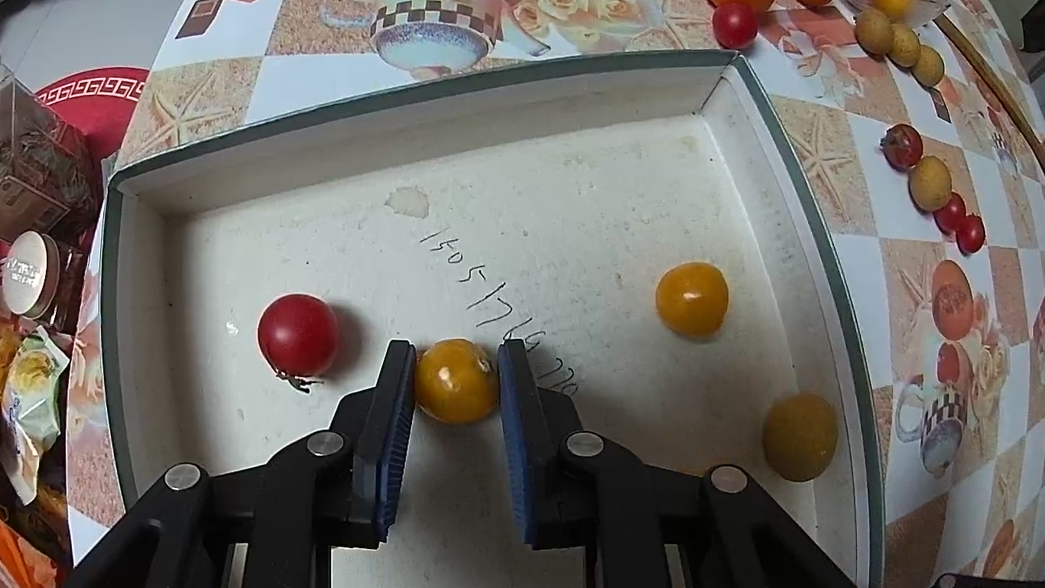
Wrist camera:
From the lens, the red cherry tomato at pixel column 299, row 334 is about 11 cm away.
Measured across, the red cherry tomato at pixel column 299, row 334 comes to 2 cm.
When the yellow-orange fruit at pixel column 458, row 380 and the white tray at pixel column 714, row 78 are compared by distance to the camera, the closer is the yellow-orange fruit.
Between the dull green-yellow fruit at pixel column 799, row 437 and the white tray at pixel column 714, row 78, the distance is 12 cm.
